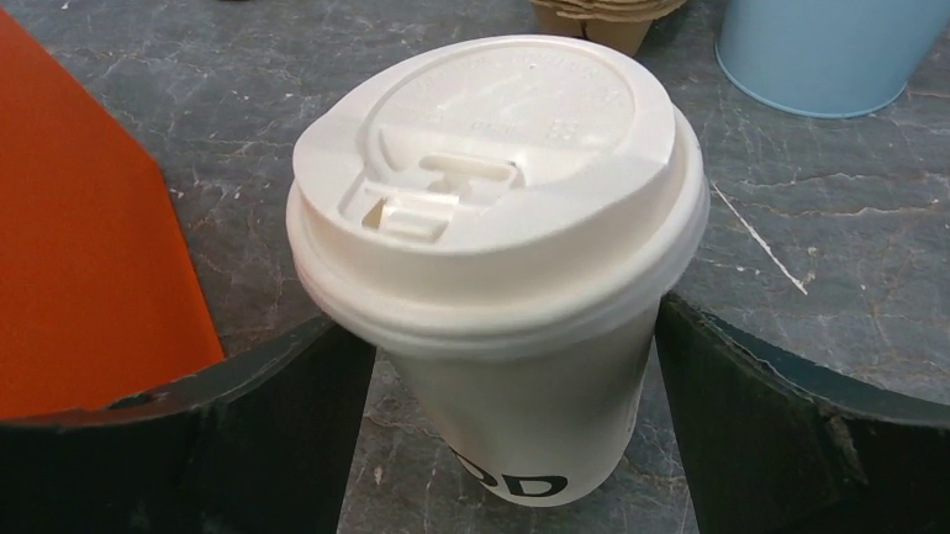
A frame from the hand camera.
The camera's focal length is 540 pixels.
the white sip lid physical width ... 8.2cm.
